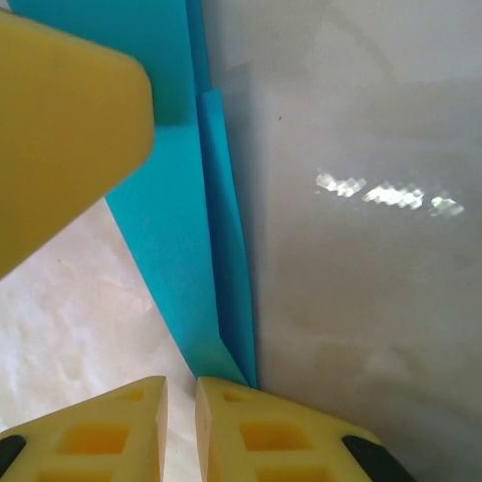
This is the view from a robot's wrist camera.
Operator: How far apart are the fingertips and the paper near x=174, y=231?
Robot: 1.6 in
